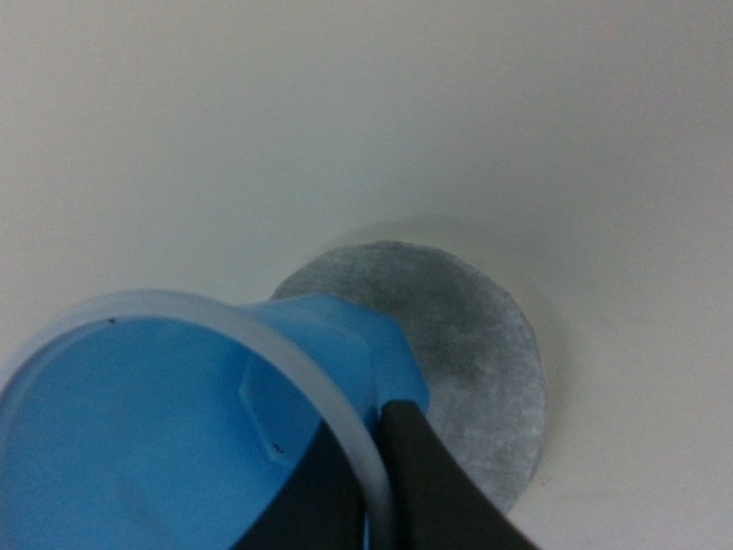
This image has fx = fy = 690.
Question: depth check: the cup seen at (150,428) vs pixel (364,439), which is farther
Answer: The cup seen at (150,428)

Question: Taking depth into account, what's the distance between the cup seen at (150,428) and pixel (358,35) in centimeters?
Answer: Approximately 13.6 cm

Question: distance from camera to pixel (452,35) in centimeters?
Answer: Approximately 21.0 cm

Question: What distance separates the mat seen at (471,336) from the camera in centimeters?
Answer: Approximately 19.3 cm

